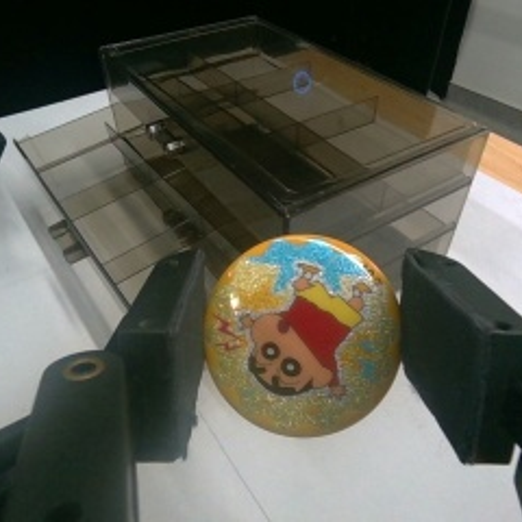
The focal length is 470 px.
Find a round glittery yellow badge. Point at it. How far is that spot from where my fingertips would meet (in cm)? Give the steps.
Where the fingertips would meet: at (299, 288), depth: about 11.2 cm
Round glittery yellow badge: at (303, 318), depth: about 8.4 cm
Ahead = object depth - fingertip depth = 8.4 - 11.2 = -2.8 cm
Right of the fingertips: about -0.2 cm
Down from the fingertips: about 0.4 cm
Distance = sqrt(ahead^2 + right^2 + down^2) = sqrt((-2.8)^2 + (-0.2)^2 + 0.4^2) = 2.8 cm
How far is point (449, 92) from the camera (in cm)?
187.3
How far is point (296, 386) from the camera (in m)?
0.085
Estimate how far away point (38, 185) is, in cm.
39.2
